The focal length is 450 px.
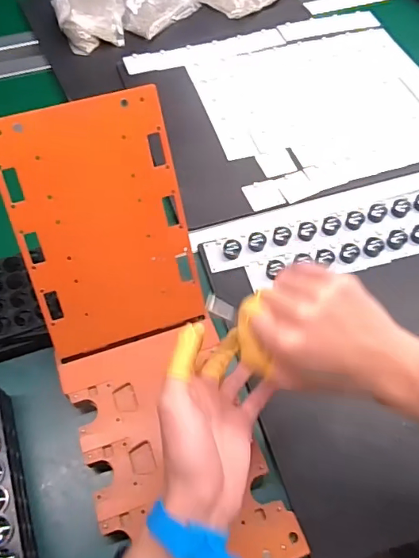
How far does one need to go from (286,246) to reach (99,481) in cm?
34.5

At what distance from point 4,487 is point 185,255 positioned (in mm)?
267

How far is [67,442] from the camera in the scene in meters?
0.453

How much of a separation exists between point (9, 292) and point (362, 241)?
43.4cm

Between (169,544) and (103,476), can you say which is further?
(103,476)

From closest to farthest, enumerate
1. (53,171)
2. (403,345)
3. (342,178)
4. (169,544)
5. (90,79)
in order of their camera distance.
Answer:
1. (169,544)
2. (403,345)
3. (53,171)
4. (342,178)
5. (90,79)

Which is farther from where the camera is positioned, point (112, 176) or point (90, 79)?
point (90, 79)

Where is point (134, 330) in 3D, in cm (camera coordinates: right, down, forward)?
(-8.0, 5.4, 46.2)

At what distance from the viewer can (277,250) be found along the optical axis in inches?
22.32

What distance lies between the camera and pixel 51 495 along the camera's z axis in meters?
0.424

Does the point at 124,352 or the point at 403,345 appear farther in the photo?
the point at 124,352

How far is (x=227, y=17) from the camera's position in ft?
2.651

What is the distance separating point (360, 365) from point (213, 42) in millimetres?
652

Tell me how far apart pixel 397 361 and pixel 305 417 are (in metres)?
0.165

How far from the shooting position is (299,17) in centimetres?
82.7

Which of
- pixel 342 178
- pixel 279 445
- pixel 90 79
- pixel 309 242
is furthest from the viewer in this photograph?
pixel 90 79

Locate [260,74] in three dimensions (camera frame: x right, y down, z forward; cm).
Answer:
(8.1, -33.8, 74.3)

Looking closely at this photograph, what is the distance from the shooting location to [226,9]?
0.809 m

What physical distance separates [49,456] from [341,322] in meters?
0.328

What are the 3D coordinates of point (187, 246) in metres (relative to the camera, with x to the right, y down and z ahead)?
(-0.024, -0.034, 0.452)

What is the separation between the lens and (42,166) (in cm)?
39.1

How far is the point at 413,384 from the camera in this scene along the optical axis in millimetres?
317

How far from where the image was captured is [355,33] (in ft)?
2.651
